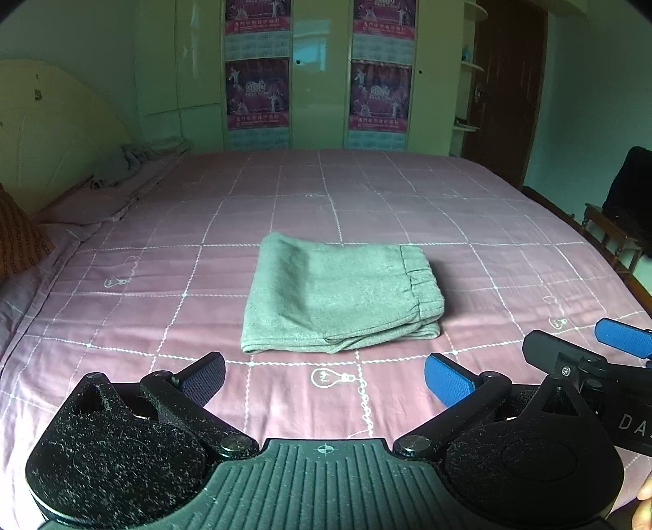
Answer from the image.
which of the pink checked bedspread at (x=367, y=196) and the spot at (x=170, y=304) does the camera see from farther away the pink checked bedspread at (x=367, y=196)
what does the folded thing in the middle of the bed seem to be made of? it seems to be made of soft fabric.
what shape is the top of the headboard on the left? curved, like an arch
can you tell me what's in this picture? a folded grey-green cloth item lies on a pink checked bed in a bedroom with green walls and cupboards, with a black gripper in the foreground.
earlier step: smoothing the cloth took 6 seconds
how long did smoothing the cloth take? it took 6 seconds.
